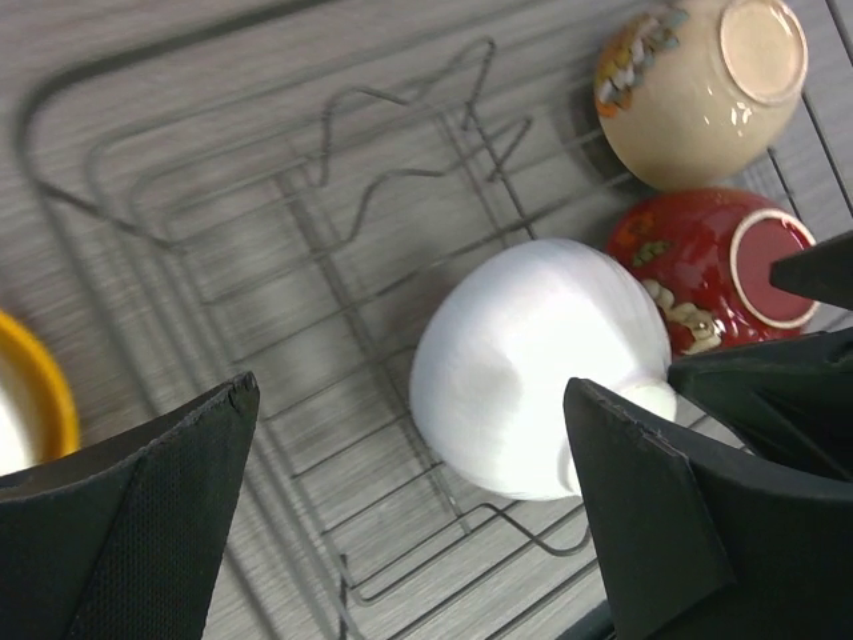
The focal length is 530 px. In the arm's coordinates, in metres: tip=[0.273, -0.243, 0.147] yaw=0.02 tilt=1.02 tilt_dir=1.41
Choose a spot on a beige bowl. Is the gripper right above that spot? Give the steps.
Beige bowl: pixel (700, 80)
Going straight down, the gripper lands at: (349, 385)
Error right in the image ≈ 0.155 m
Error up in the image ≈ 0.146 m
Image right, in the arm's axes = (cos(yaw), sin(yaw)) = (cos(0.02), sin(0.02)) = (1.000, 0.020)
Image up, in the arm's axes = (-sin(yaw), cos(yaw)) = (-0.020, 1.000)
Move = error right × image right + error up × image up = 0.155 × (1.000, 0.020) + 0.146 × (-0.020, 1.000) = (0.152, 0.149) m
Target = tip + move = (0.273, -0.243) + (0.152, 0.149) = (0.425, -0.094) m
Length of the move = √(0.152² + 0.149²) = 0.213 m
Lined up (within 0.02 m)? 0.213 ≥ 0.02, so no
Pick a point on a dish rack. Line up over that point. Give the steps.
Dish rack: pixel (256, 212)
Going straight down, the gripper lands at: (349, 385)
Error right in the image ≈ -0.048 m
Error up in the image ≈ 0.087 m
Image right, in the arm's axes = (cos(yaw), sin(yaw)) = (cos(0.02), sin(0.02)) = (1.000, 0.020)
Image up, in the arm's axes = (-sin(yaw), cos(yaw)) = (-0.020, 1.000)
Move = error right × image right + error up × image up = -0.048 × (1.000, 0.020) + 0.087 × (-0.020, 1.000) = (-0.050, 0.086) m
Target = tip + move = (0.273, -0.243) + (-0.050, 0.086) = (0.223, -0.157) m
Length of the move = √((-0.050)² + 0.086²) = 0.099 m
Lined up already (within 0.02 m)? 0.099 ≥ 0.02, so no
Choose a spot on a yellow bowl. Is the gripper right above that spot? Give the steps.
Yellow bowl: pixel (36, 390)
Going straight down, the gripper lands at: (349, 385)
Error right in the image ≈ -0.122 m
Error up in the image ≈ -0.002 m
Image right, in the arm's axes = (cos(yaw), sin(yaw)) = (cos(0.02), sin(0.02)) = (1.000, 0.020)
Image up, in the arm's axes = (-sin(yaw), cos(yaw)) = (-0.020, 1.000)
Move = error right × image right + error up × image up = -0.122 × (1.000, 0.020) + (-0.002) × (-0.020, 1.000) = (-0.122, -0.004) m
Target = tip + move = (0.273, -0.243) + (-0.122, -0.004) = (0.151, -0.247) m
Length of the move = √((-0.122)² + (-0.004)²) = 0.122 m
Lined up (within 0.02 m)? 0.122 ≥ 0.02, so no
